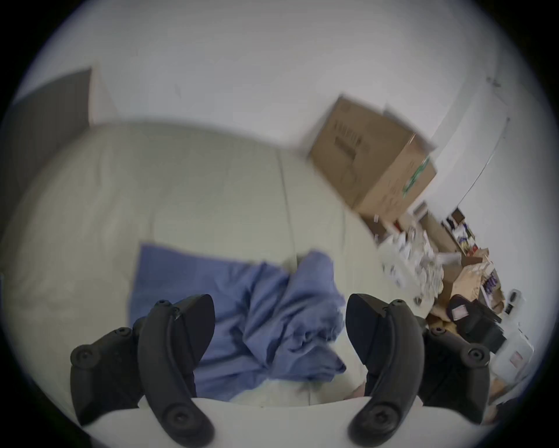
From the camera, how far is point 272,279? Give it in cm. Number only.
30.6
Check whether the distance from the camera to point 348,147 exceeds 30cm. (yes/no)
yes
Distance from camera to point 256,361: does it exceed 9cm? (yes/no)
yes
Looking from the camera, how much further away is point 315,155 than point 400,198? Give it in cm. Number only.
26.3
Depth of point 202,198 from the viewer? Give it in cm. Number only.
41.2
